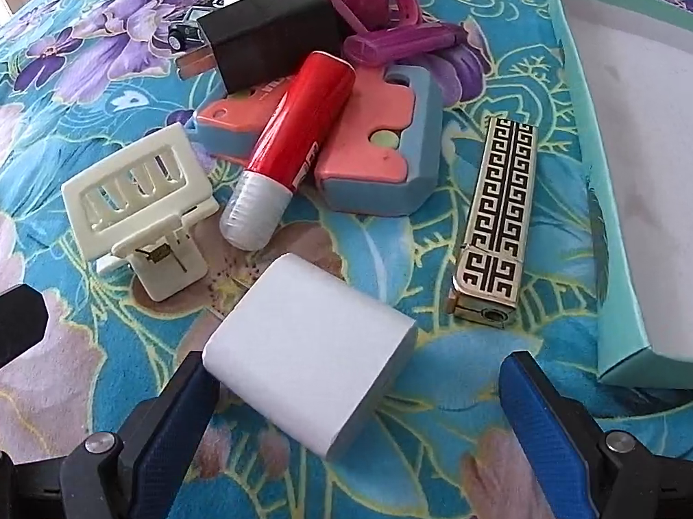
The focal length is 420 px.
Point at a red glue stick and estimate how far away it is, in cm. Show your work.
Pixel: (290, 145)
Edges: (259, 137), (311, 166)
Size in the image = √((311 − 259)² + (166 − 137)²) = 60 px
Actual size ≈ 2.0 cm
Depth = focal length × actual size ÷ size in the image = 420 × 2.0 ÷ 60 = 14.0 cm
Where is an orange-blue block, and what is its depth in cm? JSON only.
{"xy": [386, 138], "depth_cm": 14.5}
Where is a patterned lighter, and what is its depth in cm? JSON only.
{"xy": [499, 220], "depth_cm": 12.6}
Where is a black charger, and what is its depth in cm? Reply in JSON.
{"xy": [269, 39], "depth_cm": 14.7}
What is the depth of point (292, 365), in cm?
9.7
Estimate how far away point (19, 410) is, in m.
0.112
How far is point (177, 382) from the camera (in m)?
0.095
